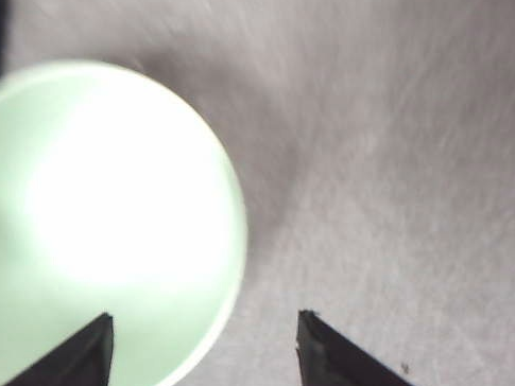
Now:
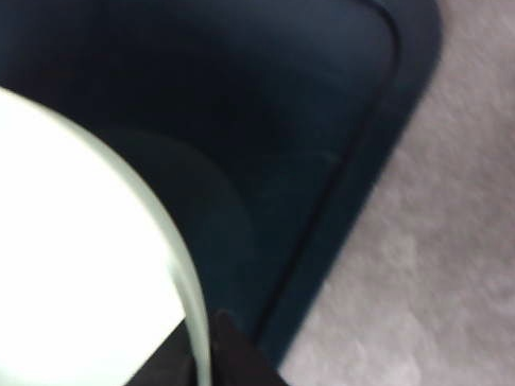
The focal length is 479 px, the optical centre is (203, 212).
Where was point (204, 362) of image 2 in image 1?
moved
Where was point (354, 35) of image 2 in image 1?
out of view
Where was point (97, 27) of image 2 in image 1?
out of view
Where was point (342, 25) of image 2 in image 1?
out of view
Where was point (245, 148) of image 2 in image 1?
out of view
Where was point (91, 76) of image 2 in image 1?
out of view
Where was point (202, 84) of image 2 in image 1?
out of view
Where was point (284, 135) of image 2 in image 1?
out of view
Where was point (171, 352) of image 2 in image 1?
on the gripper
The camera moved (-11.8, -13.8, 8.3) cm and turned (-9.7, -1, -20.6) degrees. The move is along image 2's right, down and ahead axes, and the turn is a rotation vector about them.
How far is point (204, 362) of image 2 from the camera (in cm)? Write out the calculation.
In image 1: it moved, so can't triangulate
Depth ≈ 10.3 cm
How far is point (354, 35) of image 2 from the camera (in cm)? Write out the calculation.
In image 1: out of view, so can't triangulate
Depth ≈ 14.4 cm
